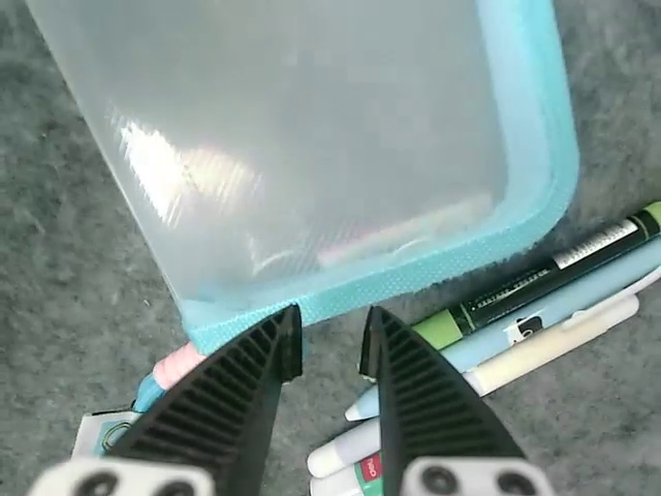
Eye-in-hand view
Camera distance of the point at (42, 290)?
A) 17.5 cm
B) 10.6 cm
A

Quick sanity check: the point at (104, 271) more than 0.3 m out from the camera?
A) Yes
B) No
B

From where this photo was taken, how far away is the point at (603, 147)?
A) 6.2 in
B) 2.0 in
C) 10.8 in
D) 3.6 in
A

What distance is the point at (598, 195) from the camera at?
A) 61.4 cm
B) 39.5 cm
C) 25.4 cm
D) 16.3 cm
D

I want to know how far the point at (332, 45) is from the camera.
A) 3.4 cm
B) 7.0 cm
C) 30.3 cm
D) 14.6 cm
D

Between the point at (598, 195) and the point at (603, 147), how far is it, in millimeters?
17 mm.

